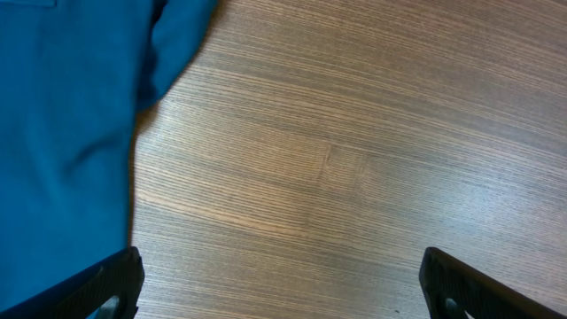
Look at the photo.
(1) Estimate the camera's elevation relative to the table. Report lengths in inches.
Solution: Around 10.4 inches.
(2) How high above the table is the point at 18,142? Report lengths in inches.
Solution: Around 1.4 inches.
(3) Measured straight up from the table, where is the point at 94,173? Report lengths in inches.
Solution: Around 0.7 inches.
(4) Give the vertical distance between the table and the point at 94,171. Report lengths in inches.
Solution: Around 0.8 inches.
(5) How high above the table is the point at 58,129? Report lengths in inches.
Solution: Around 1.3 inches.
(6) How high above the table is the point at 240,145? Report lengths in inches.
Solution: Around 0.0 inches.
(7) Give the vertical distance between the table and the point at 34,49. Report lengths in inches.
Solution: Around 1.5 inches.
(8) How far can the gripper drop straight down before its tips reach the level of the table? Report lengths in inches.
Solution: Around 6.9 inches.
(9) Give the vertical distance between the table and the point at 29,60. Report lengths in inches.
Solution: Around 1.5 inches.
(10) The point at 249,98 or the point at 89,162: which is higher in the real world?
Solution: The point at 89,162.
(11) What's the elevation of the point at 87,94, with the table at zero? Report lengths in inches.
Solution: Around 1.3 inches.
